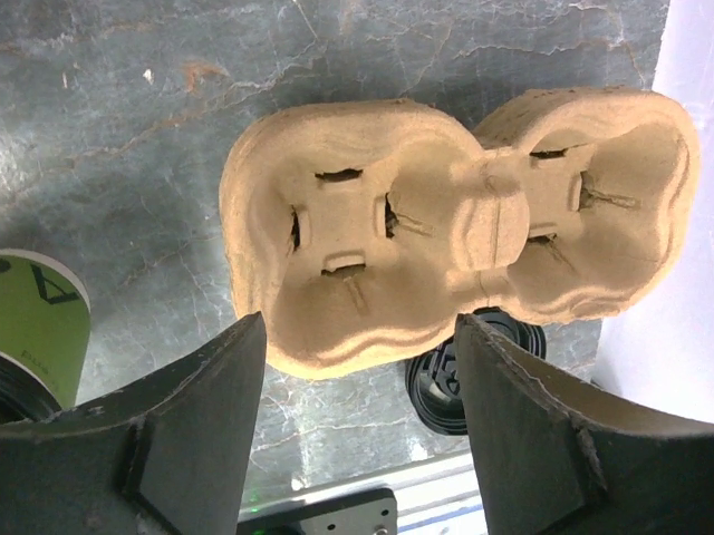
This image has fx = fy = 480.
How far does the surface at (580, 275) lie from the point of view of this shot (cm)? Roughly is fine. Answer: 24
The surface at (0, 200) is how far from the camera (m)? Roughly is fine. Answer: 0.21
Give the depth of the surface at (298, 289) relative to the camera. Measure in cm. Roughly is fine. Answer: 20
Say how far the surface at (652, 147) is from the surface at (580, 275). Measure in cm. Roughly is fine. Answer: 7
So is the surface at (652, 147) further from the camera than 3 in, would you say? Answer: Yes
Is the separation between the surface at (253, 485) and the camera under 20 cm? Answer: No
